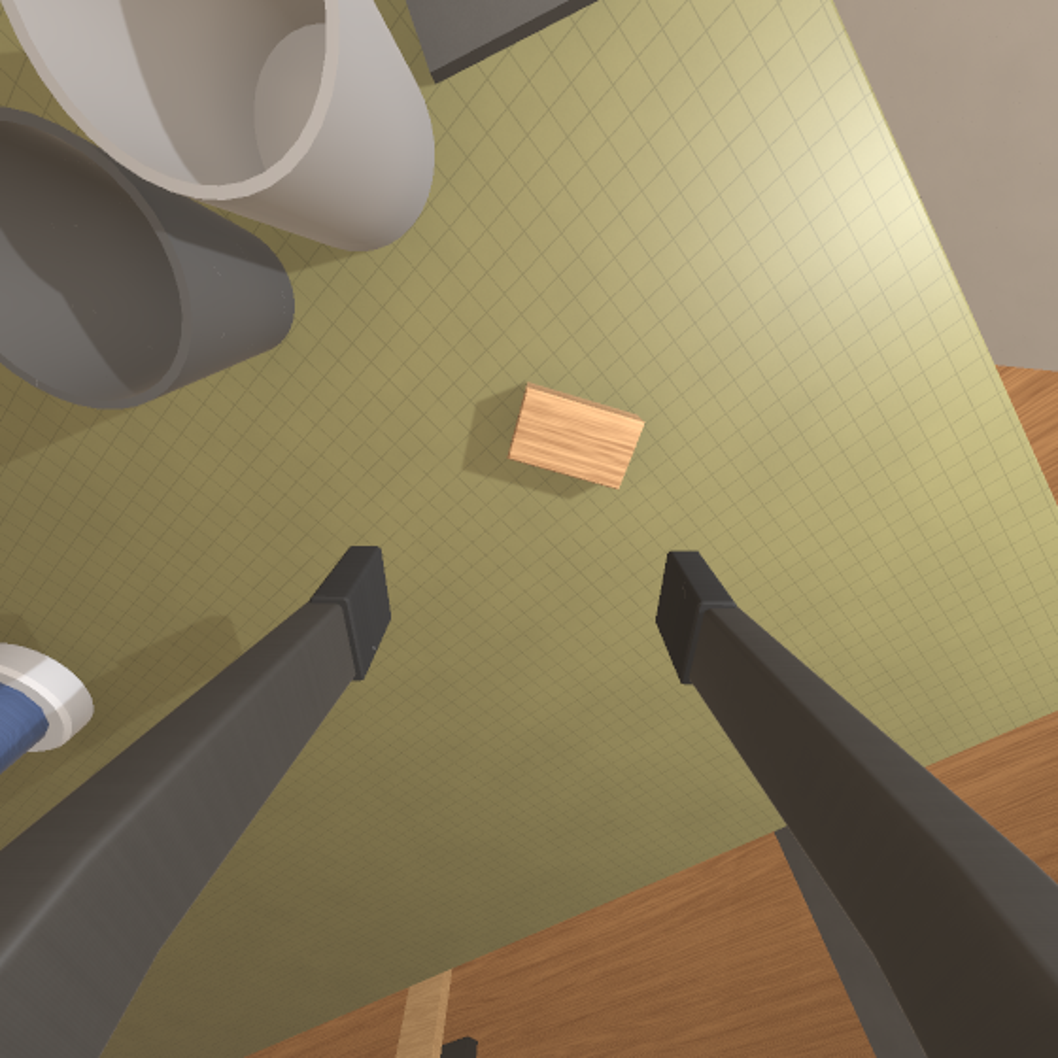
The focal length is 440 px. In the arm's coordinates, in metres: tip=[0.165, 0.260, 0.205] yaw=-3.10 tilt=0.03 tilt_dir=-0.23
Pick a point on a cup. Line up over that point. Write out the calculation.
Cup: at (118, 276)
Where the gripper would land: (531, 461)
Gap right in the image ≈ -0.172 m
Gap up in the image ≈ 0.077 m
Image right, in the arm's axes = (cos(yaw), sin(yaw)) = (cos(-3.10), sin(-3.10)) = (-0.999, -0.042)
Image up, in the arm's axes = (-sin(yaw), cos(yaw)) = (0.042, -0.999)
Move = gap right · image right + gap up · image up = -0.172 · (-0.999, -0.042) + 0.077 · (0.042, -0.999) = (0.175, -0.070) m
Target = tip + move = (0.165, 0.260) + (0.175, -0.070) = (0.340, 0.190) m
Distance to move = √(0.175² + (-0.070)²) = 0.188 m
Lined up before moving (within 0.02 m)? 0.188 ≥ 0.02, so no
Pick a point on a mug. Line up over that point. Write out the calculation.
Mug: at (246, 106)
Where the gripper would land: (531, 461)
Gap right in the image ≈ -0.116 m
Gap up in the image ≈ 0.139 m
Image right, in the arm's axes = (cos(yaw), sin(yaw)) = (cos(-3.10), sin(-3.10)) = (-0.999, -0.042)
Image up, in the arm's axes = (-sin(yaw), cos(yaw)) = (0.042, -0.999)
Move = gap right · image right + gap up · image up = -0.116 · (-0.999, -0.042) + 0.139 · (0.042, -0.999) = (0.122, -0.134) m
Target = tip + move = (0.165, 0.260) + (0.122, -0.134) = (0.287, 0.126) m
Distance to move = √(0.122² + (-0.134)²) = 0.181 m
Lined up before moving (within 0.02 m)? 0.181 ≥ 0.02, so no
